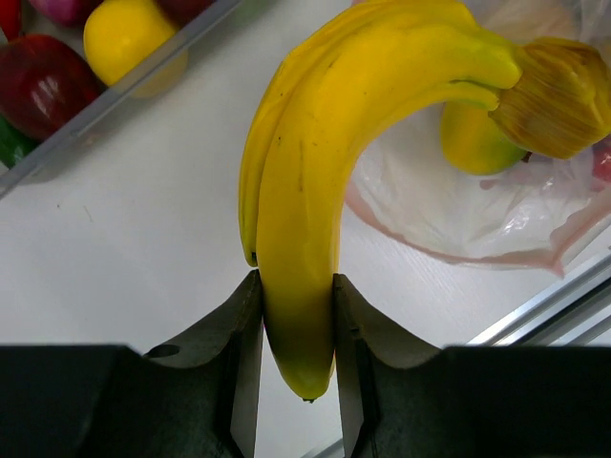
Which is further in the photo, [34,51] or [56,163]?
[56,163]

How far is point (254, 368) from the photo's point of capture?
90mm

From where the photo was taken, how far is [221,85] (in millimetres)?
338

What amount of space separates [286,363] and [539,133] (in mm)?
143

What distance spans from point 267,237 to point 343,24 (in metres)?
0.090

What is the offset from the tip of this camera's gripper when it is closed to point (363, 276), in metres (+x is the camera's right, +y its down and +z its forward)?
(0.054, 0.021, 0.198)

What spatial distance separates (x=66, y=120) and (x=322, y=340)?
280mm

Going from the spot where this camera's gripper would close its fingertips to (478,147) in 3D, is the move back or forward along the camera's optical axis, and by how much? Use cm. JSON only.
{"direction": "forward", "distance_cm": 14.5}

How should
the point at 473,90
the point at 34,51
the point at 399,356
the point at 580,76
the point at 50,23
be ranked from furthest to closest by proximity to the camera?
the point at 50,23, the point at 34,51, the point at 473,90, the point at 580,76, the point at 399,356

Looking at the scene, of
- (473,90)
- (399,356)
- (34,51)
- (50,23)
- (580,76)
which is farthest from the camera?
(50,23)

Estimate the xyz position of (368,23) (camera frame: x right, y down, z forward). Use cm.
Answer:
(2.3, -7.8, 13.8)

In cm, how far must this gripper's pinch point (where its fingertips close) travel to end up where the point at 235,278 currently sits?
21.6

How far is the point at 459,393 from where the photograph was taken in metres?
0.034

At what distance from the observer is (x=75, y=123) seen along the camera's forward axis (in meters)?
0.266

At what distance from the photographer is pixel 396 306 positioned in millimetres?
348

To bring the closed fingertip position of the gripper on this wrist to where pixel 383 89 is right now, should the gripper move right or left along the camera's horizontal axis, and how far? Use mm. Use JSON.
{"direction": "right", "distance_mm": 30}

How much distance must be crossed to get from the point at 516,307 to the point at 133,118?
398 millimetres

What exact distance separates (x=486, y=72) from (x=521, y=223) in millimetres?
214

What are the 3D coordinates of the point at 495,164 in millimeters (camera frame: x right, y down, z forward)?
(151, -54, 295)

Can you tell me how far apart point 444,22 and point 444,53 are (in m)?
0.012

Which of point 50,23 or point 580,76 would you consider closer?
point 580,76

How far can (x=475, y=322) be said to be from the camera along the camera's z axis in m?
0.346

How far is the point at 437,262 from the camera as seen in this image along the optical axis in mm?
343

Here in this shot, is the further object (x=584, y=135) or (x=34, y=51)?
(x=34, y=51)

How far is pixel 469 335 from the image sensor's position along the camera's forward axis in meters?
0.347

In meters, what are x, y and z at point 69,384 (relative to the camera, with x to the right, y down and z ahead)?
(-0.020, 0.013, 0.031)

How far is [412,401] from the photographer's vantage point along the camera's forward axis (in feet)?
0.155
